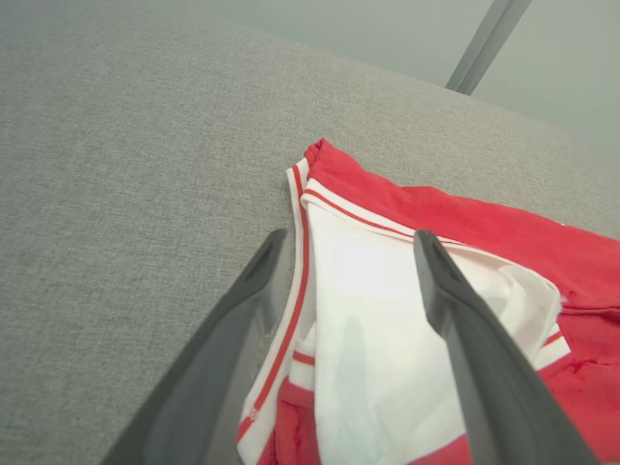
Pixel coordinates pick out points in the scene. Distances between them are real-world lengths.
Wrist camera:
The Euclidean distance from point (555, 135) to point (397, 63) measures thirty-eight centimetres.
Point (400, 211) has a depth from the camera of twenty centimetres.
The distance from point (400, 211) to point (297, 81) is seventeen centimetres.
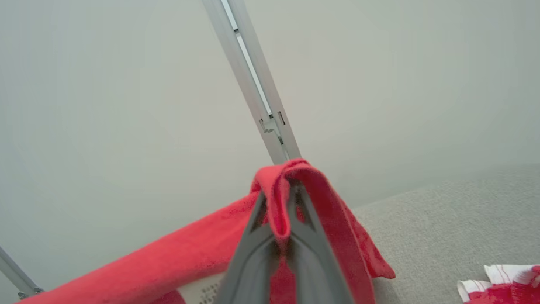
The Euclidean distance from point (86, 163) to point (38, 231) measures thirty-three centimetres.
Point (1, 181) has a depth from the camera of eighty-two centimetres.
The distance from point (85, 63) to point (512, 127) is one hundred four centimetres.
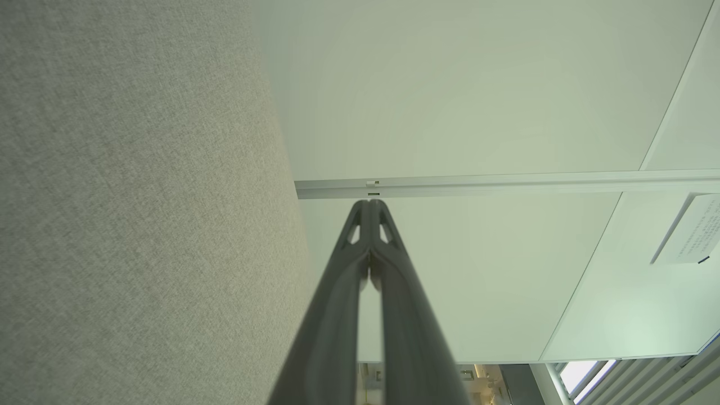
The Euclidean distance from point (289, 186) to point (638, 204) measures one hundred six centimetres.
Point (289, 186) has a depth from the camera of forty-two centimetres.
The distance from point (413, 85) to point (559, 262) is eighty-three centimetres.
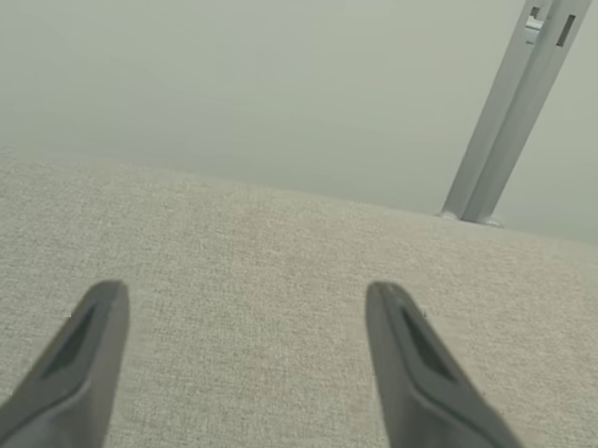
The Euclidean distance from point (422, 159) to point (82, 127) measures forty-three centimetres.
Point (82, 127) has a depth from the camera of seventy-two centimetres.
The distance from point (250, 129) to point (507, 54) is thirty-one centimetres.
